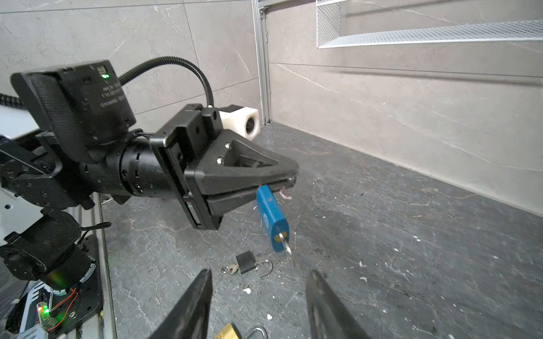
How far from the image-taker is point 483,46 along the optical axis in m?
0.370

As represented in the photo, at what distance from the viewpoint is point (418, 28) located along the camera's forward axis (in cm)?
43.0

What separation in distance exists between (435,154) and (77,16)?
37.58 inches

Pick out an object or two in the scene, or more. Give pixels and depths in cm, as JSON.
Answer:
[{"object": "key", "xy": [285, 243], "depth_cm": 13.6}, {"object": "blue padlock", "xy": [271, 217], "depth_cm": 12.9}]

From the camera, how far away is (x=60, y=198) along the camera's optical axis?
177 mm

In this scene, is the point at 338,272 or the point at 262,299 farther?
the point at 338,272

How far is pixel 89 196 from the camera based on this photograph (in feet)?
0.627

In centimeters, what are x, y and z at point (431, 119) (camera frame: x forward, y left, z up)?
(47.2, -42.8, 11.6)

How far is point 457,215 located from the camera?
39.5 centimetres

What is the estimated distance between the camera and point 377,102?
1.808ft

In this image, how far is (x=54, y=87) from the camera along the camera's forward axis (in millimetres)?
130

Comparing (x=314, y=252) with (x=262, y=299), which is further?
(x=314, y=252)

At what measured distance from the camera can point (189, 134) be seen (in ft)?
0.481

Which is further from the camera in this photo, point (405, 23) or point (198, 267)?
point (405, 23)

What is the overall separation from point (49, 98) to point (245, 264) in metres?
0.329

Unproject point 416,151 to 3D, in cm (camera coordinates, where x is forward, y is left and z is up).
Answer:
(52.1, -43.2, 4.6)

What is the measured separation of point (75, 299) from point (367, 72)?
81.9 cm

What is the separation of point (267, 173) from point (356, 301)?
27.9 centimetres
